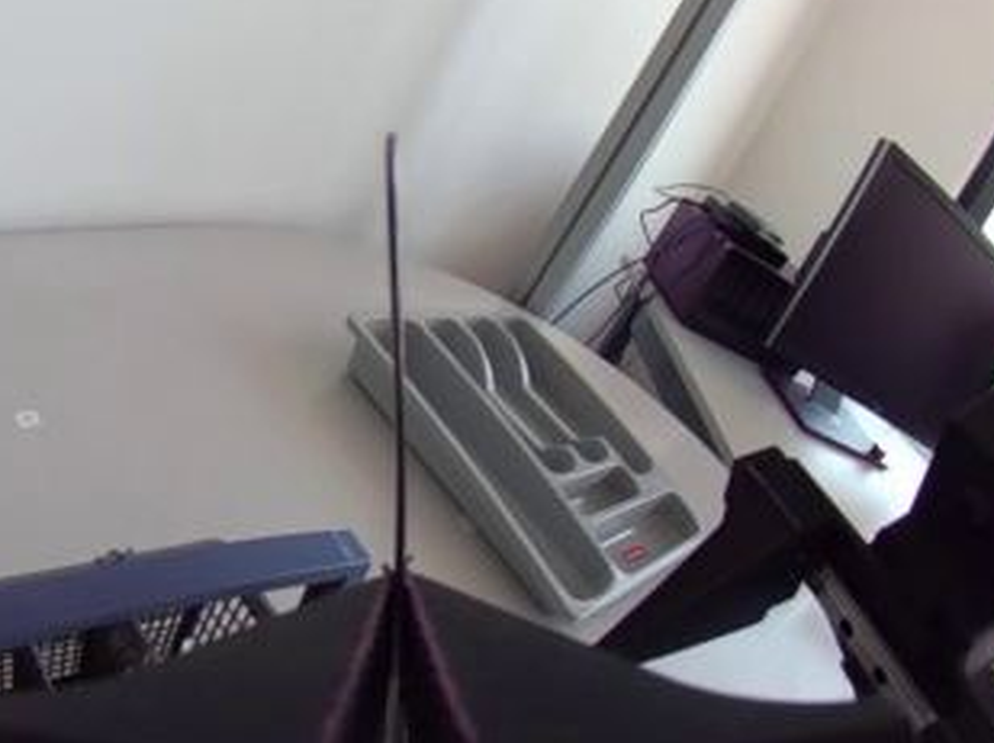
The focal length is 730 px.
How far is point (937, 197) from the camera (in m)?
1.026
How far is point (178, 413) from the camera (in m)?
0.585
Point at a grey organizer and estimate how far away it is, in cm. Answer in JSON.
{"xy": [558, 484], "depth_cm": 65.9}
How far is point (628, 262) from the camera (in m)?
1.562
